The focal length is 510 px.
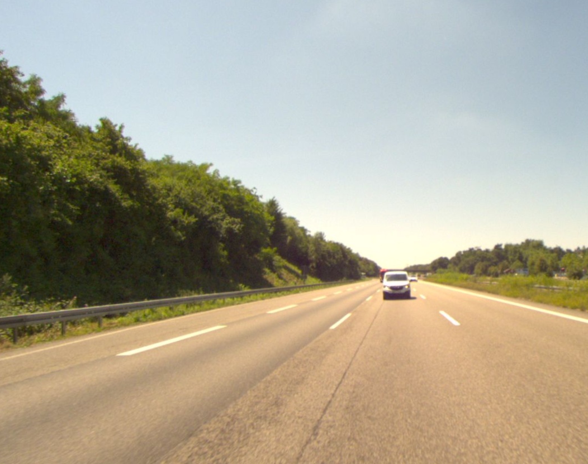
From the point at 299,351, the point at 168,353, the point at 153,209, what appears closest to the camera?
the point at 299,351

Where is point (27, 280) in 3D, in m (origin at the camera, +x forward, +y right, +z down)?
(21.71, -9.76, 1.99)

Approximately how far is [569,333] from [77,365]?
447 inches

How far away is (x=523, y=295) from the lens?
2690 cm

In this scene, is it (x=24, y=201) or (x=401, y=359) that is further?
(x=24, y=201)

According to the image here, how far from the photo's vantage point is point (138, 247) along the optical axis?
30521 millimetres

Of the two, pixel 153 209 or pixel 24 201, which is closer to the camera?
pixel 24 201

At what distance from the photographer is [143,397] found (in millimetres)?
7713

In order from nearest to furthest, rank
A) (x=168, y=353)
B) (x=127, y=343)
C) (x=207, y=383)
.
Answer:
1. (x=207, y=383)
2. (x=168, y=353)
3. (x=127, y=343)

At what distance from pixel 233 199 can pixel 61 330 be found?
35309 mm

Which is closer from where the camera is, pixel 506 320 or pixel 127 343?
pixel 127 343

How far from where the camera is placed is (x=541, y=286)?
1059 inches

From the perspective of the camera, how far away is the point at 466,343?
36.3 feet

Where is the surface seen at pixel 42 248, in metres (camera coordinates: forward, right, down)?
(24.04, -10.18, 0.83)

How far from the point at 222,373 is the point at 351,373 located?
2347mm

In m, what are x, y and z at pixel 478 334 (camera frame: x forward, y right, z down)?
(12.56, 4.93, 2.69)

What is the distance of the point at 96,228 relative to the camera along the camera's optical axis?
91.1 feet

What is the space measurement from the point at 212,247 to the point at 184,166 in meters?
13.0

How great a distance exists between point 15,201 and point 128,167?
8560 millimetres

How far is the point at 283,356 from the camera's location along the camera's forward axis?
1093 cm

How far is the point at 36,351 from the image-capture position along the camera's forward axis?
13.8m

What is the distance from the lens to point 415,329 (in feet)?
48.1

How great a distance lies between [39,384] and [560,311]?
1655 centimetres
